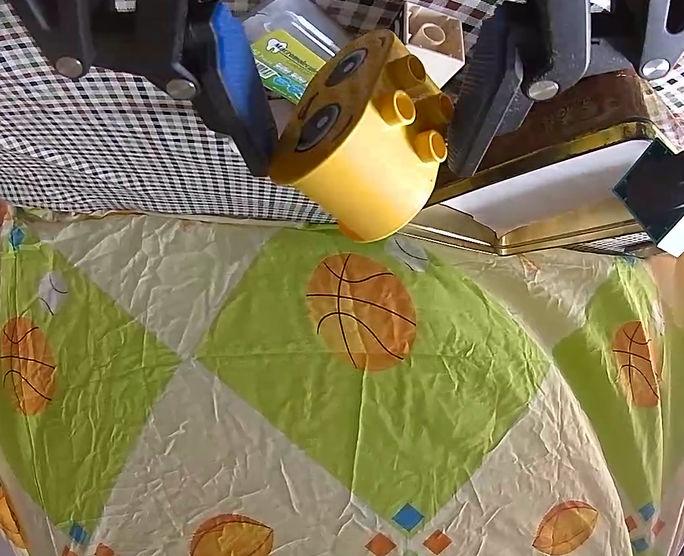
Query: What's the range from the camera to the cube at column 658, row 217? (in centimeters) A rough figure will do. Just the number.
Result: 11
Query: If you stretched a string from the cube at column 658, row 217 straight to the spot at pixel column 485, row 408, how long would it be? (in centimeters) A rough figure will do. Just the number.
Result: 49
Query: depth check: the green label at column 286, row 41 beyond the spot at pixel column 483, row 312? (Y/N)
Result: N
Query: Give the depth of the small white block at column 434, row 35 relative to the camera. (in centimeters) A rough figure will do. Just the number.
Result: 16
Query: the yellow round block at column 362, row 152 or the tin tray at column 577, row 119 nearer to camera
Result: yellow round block
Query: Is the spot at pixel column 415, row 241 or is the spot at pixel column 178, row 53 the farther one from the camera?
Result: spot at pixel column 415, row 241
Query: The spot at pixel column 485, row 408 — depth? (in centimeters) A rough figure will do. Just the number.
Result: 54
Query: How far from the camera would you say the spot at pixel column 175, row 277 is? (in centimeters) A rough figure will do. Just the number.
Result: 53
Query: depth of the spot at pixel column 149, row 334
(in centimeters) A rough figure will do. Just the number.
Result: 52
